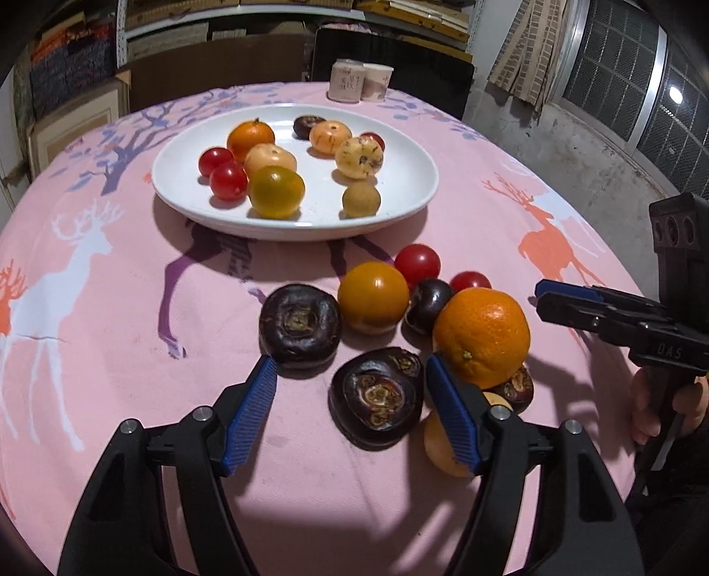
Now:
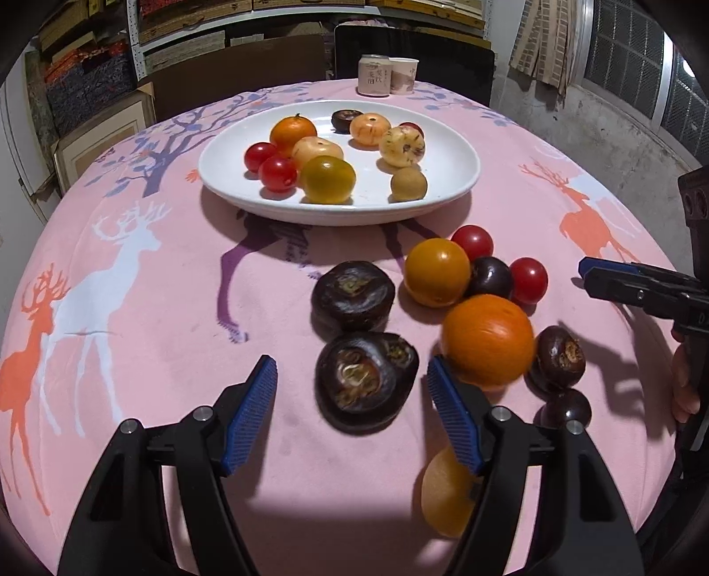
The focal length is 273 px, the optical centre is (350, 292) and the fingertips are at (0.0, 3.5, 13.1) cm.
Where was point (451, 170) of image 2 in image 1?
[407, 185]
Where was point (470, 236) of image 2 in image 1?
[417, 257]
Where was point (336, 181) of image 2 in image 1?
[284, 194]
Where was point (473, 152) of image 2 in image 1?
[432, 166]
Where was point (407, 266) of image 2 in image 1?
[341, 292]
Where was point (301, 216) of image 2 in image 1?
[244, 230]
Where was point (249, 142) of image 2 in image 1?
[206, 146]
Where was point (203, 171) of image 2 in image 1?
[155, 176]
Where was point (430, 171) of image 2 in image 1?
[386, 185]
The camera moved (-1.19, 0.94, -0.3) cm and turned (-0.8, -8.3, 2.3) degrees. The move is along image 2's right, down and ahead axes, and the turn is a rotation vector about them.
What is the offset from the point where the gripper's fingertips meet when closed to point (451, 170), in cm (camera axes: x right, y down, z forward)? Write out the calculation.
In image 1: (407, 185)
Lens distortion: too large to triangulate
Depth by eye ≈ 22.1 cm
Right of the camera ≈ 9.2 cm
Down from the camera ≈ -11.1 cm
Offset = (right, down, depth) - fingertips = (9.2, -11.1, 22.1) - (0.0, 3.5, 13.1) = (9.2, -14.6, 9.0) cm
If I closed now, would that point be between the fingertips? no
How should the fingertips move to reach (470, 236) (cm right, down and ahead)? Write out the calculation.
In image 1: (417, 257)
Lens distortion: too large to triangulate
Depth by eye ≈ 15.6 cm
Right of the camera ≈ 7.5 cm
Down from the camera ≈ -3.4 cm
Offset = (right, down, depth) - fingertips = (7.5, -3.4, 15.6) - (0.0, 3.5, 13.1) = (7.5, -6.9, 2.5) cm
If I closed now, would that point be between the fingertips? no
